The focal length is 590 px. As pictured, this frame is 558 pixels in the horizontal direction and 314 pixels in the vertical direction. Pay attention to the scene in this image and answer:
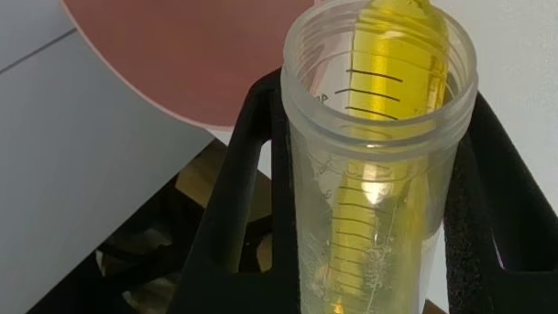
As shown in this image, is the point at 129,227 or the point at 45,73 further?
the point at 129,227

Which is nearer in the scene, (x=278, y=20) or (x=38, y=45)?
(x=278, y=20)

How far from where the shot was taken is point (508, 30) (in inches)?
9.69

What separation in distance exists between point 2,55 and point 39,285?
357mm

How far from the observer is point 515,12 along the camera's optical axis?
239 millimetres

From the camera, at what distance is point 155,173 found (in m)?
0.79

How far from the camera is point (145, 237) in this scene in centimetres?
107.7

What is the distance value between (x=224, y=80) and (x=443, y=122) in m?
0.20

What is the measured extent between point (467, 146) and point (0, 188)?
18.38 inches

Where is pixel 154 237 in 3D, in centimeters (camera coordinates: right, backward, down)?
(-22.0, -108.6, 14.2)

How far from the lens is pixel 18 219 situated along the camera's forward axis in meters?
0.55

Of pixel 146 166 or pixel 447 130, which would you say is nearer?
pixel 447 130

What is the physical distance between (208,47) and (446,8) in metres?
0.12

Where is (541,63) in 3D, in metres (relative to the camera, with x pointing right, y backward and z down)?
(0.114, -0.246, -0.040)

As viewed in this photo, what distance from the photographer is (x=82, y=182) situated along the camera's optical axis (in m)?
0.61

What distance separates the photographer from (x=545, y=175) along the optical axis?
0.920 ft

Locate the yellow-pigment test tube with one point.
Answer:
[374,189]

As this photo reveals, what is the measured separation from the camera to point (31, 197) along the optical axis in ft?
1.78
